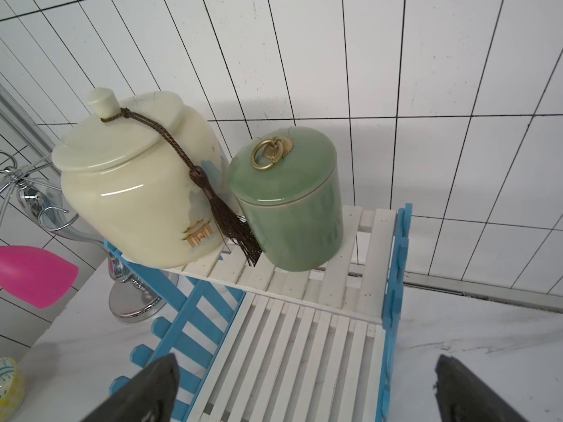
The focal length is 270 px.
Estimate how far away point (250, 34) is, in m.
0.32
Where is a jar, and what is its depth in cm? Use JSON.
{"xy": [128, 187], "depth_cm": 18.7}
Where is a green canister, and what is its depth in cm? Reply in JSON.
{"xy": [283, 171], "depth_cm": 17.3}
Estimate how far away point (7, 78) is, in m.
0.49
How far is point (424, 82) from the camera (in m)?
0.30
